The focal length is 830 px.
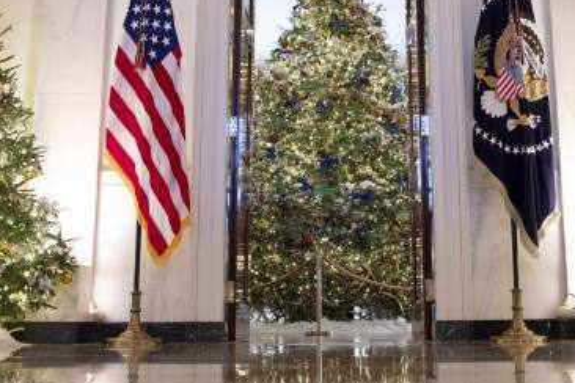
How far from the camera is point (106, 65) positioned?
7.70m

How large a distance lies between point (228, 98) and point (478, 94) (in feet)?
7.48

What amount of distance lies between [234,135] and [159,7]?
1.36 metres

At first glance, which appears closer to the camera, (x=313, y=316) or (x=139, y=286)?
(x=139, y=286)

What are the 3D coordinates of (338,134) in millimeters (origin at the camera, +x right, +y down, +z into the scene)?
(811, -909, 12934)

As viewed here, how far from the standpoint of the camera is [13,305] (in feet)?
20.5

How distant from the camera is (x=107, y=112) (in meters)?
7.56

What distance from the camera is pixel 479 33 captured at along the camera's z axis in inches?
277

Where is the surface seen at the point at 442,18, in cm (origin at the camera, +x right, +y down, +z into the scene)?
(145, -162, 753)

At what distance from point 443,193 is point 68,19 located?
3.81 metres

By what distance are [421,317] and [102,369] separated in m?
4.27

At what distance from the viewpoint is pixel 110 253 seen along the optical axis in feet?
24.3

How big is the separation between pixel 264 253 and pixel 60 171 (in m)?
5.53

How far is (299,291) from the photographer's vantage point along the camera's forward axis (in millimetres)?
12401

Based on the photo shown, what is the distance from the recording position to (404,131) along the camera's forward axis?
1304 centimetres

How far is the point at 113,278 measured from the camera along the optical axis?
7.38 metres

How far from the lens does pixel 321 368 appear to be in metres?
3.65

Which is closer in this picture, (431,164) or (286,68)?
(431,164)

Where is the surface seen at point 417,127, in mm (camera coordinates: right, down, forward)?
(1225, -601, 7690)

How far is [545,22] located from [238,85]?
2982 mm
